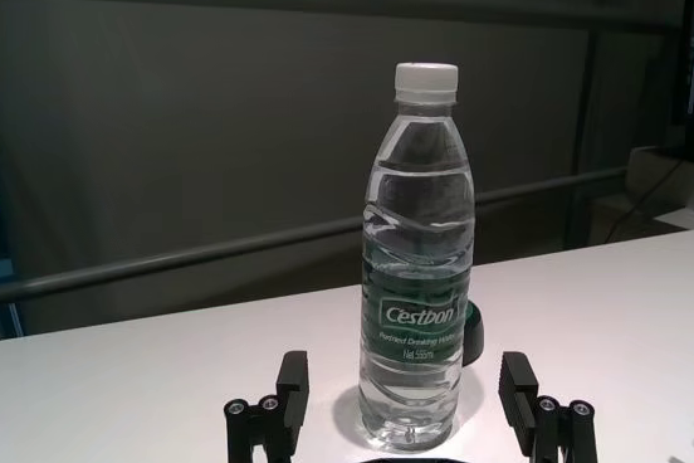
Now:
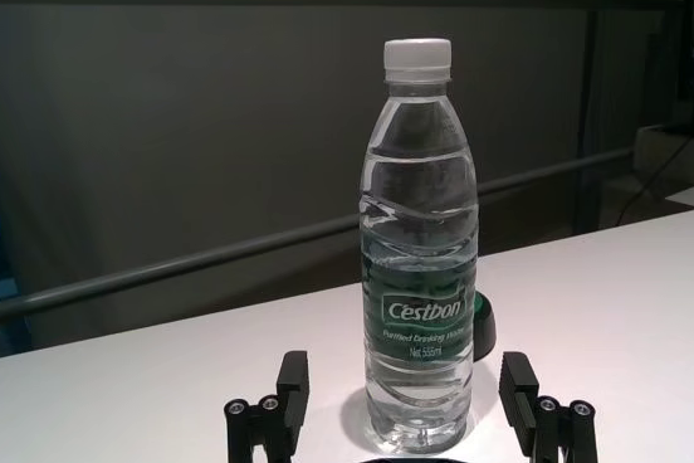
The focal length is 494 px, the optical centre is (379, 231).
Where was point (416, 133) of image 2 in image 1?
[421, 150]
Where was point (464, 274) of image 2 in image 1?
[458, 284]
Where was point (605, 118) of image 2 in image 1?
[601, 137]
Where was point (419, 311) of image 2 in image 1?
[414, 316]
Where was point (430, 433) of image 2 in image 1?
[418, 431]
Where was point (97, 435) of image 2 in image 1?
[99, 419]
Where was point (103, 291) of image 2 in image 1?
[102, 280]
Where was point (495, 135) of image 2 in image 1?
[493, 147]
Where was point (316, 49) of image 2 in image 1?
[322, 54]
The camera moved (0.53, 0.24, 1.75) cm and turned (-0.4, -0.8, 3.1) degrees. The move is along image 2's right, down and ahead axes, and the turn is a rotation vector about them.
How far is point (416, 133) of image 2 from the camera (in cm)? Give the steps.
Same point in image 1: (421, 150)
Lens distortion: small
With the camera's turn undone = (421, 150) rotated by (0.4, 0.8, -3.1) degrees = (423, 144)
Shift in y = 144 − 133 = 11 px
Pixels from centre = 144 − 231 = -87 px
Depth = (focal length × move down − pixels from centre × move ahead) / shift = (494 × 0.24 − (-87) × 1.75) / 11 = (118.56 − (-152.25)) / 11 = 270.81 / 11 = 24.6 cm
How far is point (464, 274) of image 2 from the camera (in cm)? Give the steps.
Same point in image 1: (458, 284)
Lens distortion: small
With the camera's turn undone = (458, 284) rotated by (0.4, 0.8, -3.1) degrees = (468, 276)
Shift in x = 468 − 464 = 4 px, too small to triangulate
Depth by eye ≈ 25.8 cm
